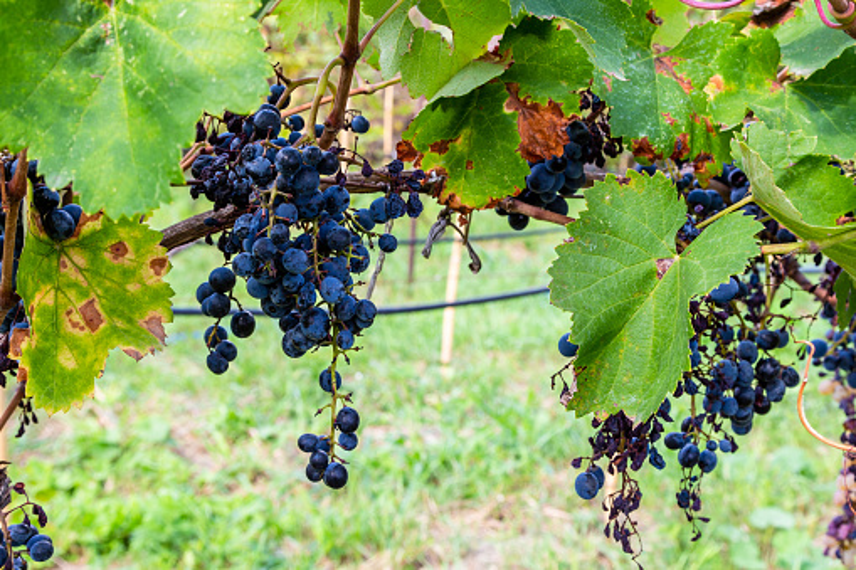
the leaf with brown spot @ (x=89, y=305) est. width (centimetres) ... 7.9
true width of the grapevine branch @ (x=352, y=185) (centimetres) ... 1.1
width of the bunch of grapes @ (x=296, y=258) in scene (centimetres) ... 11.6
